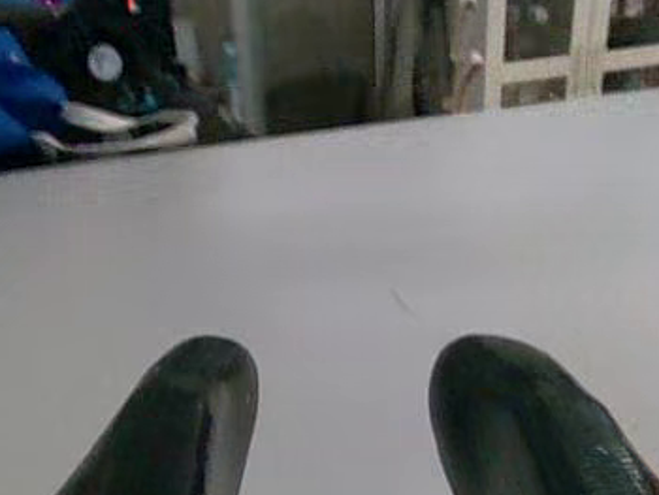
How far back from the lens is pixel <19, 138>? No need to be exact. Answer in a sentence. Answer: The depth of pixel <19, 138> is 87 centimeters.
Quick one: depth of pixel <100, 147>? No need to be exact. Answer in a sentence. Answer: The range from the camera to pixel <100, 147> is 89 centimeters.
whats closer to the camera pixel <176, 145> or pixel <454, 384>
Answer in a sentence. Answer: Comparing pixel <176, 145> with pixel <454, 384>, the nearer to the camera is pixel <454, 384>.
Tell me by how much pixel <98, 106> is farther from the camera than pixel <400, 285>. No need to be exact. Answer in a sentence. Answer: Along the viewing axis, pixel <98, 106> lies beyond pixel <400, 285> by 61 centimeters.
How far into the scene is pixel <456, 358>, counting from the camera? No need to be exact. Answer in a sentence. Answer: The picture puts pixel <456, 358> at a depth of 10 centimeters.
I want to know how far pixel <454, 384> is from pixel <100, 147>. No need to be exact. Answer in a sentence. Answer: In the real scene, pixel <454, 384> and pixel <100, 147> are separated by 85 centimeters, point to point.
